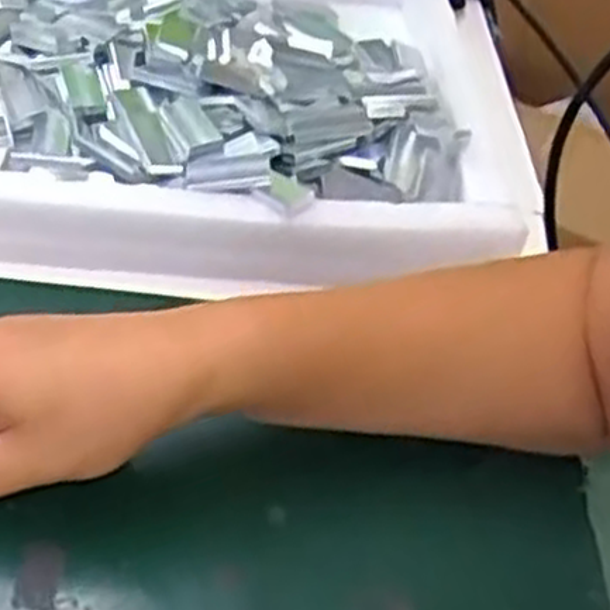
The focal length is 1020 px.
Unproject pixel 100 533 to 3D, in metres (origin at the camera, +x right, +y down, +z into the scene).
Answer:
(-0.081, 0.090, 0.404)

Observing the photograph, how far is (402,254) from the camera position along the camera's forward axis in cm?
51.3

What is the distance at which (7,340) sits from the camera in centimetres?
37.8

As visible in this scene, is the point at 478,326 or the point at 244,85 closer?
the point at 478,326

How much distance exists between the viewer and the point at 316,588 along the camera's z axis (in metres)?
0.409

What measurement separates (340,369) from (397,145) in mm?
192

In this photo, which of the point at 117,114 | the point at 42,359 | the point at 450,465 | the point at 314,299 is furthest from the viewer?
the point at 117,114

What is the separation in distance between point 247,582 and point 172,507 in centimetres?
4.2

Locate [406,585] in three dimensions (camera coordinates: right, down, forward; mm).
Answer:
(38, 109, 419)

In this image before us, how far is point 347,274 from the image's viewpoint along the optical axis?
0.519 meters

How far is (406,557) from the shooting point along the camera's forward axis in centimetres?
42.8

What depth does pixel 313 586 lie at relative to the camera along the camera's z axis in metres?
0.410

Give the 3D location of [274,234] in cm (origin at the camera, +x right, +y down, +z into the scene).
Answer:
(-1.5, -3.5, 50.1)

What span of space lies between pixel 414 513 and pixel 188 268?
0.535 ft

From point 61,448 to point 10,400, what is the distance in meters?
0.026

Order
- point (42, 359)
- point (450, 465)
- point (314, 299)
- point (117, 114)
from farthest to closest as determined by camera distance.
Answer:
1. point (117, 114)
2. point (450, 465)
3. point (314, 299)
4. point (42, 359)

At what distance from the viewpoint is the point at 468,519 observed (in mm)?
447

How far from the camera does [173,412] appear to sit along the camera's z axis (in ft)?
1.260

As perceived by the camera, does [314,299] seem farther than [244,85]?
No

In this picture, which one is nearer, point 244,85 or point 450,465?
point 450,465

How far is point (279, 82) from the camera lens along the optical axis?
56.5 centimetres

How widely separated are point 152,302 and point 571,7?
3.754 feet

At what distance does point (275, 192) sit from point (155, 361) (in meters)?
0.152
